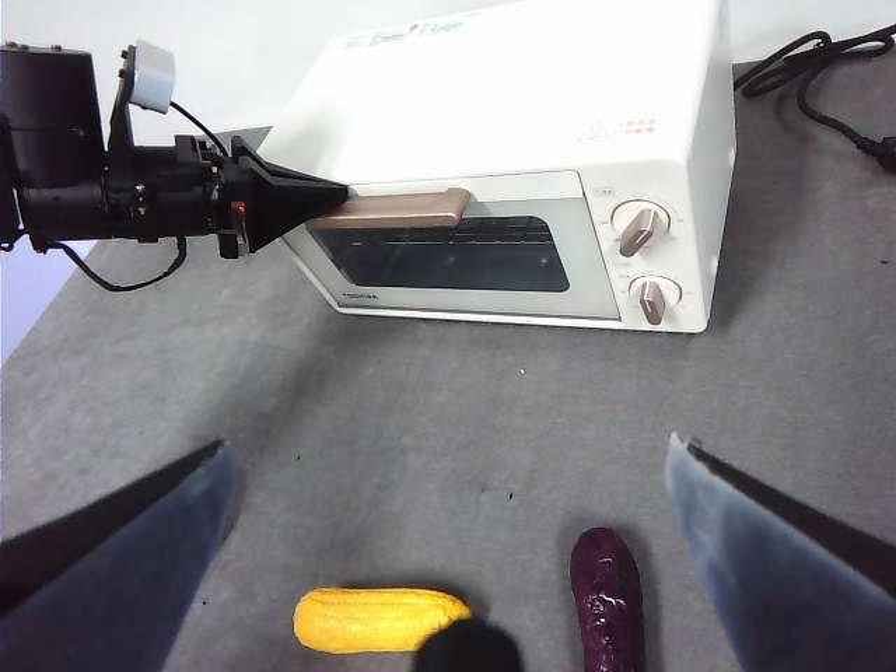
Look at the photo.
The eggplant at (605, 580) should sit in the middle of the final image. Trimming is not allowed, only adding canvas: which side, right or left? -> right
With y measured upward from the image's bottom edge, is the y of the handle less than the y of the eggplant? -> no
To drag the yellow corn cob away from the eggplant, should I pull it rightward in the picture? -> no
